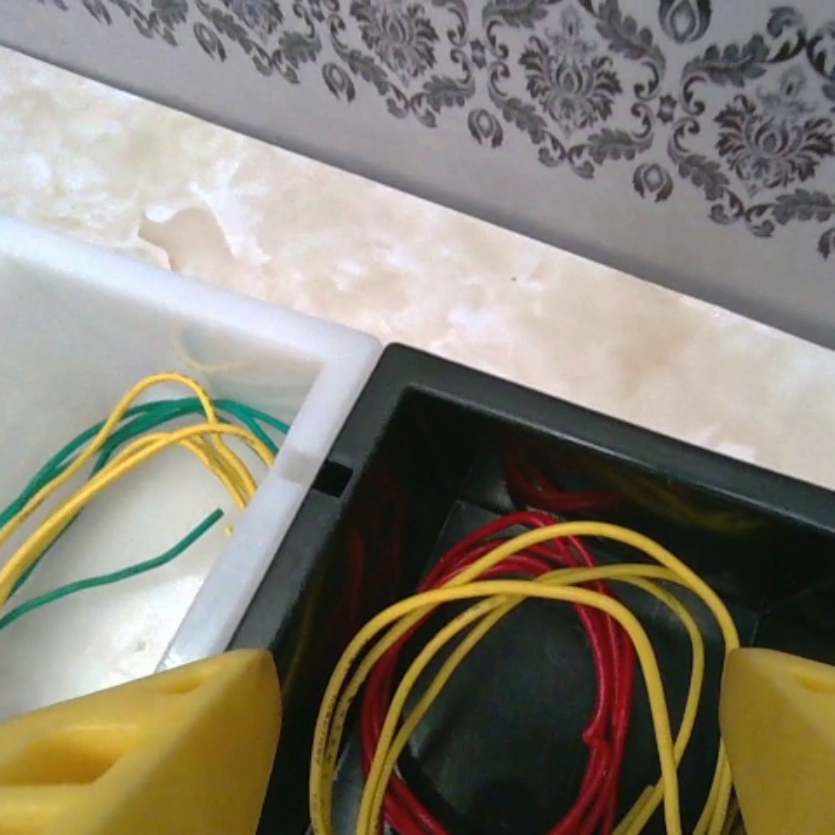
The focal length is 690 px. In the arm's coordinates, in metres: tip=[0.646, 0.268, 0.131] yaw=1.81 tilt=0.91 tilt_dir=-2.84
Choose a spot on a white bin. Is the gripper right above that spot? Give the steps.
White bin: pixel (53, 322)
Spot straight below the gripper: (531, 722)
Gap right in the image ~ -0.126 m
Gap up in the image ~ 0.100 m
Image right, in the arm's axes = (cos(yaw), sin(yaw)) = (cos(1.81), sin(1.81)) = (-0.237, 0.972)
Image up, in the arm's axes = (-sin(yaw), cos(yaw)) = (-0.972, -0.237)
Move = gap right * image right + gap up * image up = -0.126 * (-0.237, 0.972) + 0.100 * (-0.972, -0.237) = (-0.067, -0.146) m
Target = tip + move = (0.646, 0.268) + (-0.067, -0.146) = (0.579, 0.122) m
Distance to move = sqrt((-0.067)**2 + (-0.146)**2) = 0.161 m
Lined up (within 0.02 m)? 0.161 >= 0.02, so no
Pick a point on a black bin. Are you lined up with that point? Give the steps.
Black bin: pixel (818, 573)
Spot straight below the gripper: (531, 722)
Gap right in the image ~ 0.066 m
Gap up in the image ~ 0.027 m
Image right, in the arm's axes = (cos(yaw), sin(yaw)) = (cos(1.81), sin(1.81)) = (-0.237, 0.972)
Image up, in the arm's axes = (-sin(yaw), cos(yaw)) = (-0.972, -0.237)
Move = gap right * image right + gap up * image up = 0.066 * (-0.237, 0.972) + 0.027 * (-0.972, -0.237) = (-0.042, 0.058) m
Target = tip + move = (0.646, 0.268) + (-0.042, 0.058) = (0.604, 0.326) m
Distance to move = sqrt((-0.042)**2 + 0.058**2) = 0.072 m
Lined up (within 0.02 m)? 0.072 >= 0.02, so no
